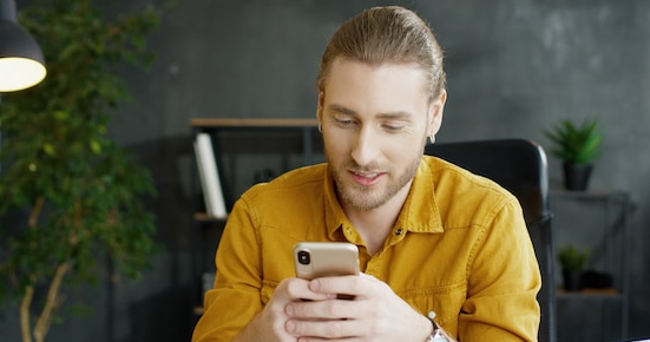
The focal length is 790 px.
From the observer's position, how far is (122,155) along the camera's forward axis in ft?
10.5

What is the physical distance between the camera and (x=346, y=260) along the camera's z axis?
1.05 meters

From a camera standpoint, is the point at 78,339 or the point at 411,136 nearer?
the point at 411,136

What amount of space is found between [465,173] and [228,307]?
1.63ft

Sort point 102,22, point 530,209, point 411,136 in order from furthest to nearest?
point 102,22, point 530,209, point 411,136

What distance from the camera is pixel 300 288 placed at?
1.08 metres

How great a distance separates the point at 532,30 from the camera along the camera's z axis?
3762 millimetres

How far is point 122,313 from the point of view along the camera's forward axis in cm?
371

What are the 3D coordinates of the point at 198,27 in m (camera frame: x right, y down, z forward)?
(-0.60, -0.68, 3.71)

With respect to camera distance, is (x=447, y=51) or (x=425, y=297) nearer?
(x=425, y=297)

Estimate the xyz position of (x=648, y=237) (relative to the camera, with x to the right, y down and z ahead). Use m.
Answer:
(1.54, 0.32, 3.78)

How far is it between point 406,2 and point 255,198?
2.47 meters

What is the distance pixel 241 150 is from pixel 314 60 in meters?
0.55

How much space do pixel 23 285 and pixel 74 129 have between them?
0.64 m

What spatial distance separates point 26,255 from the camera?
3044 millimetres

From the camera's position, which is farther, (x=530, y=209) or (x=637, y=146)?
(x=637, y=146)

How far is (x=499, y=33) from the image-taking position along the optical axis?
3755 mm

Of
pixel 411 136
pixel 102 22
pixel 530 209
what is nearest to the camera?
pixel 411 136

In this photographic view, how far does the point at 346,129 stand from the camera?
1.30m

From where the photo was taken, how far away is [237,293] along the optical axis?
1372 mm

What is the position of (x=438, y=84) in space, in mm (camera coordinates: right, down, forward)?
(196, -150, 1369)

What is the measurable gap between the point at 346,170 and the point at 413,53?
0.22 metres

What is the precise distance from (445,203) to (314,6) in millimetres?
2476
